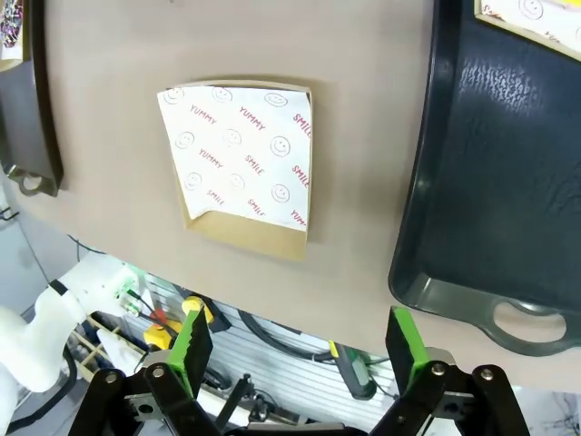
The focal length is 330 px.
### How far apart are the surface at 560,165 and the surface at 173,31 in real space, point to point? Tell me briefly.
It comes to 330 millimeters.

### From this vantage point, how far off is the surface at 491,69? Tell me briefly.
170 millimeters.

### Guess how far the surface at 488,271 is from the lens. Tell me briefly.
It's about 240 millimeters away.

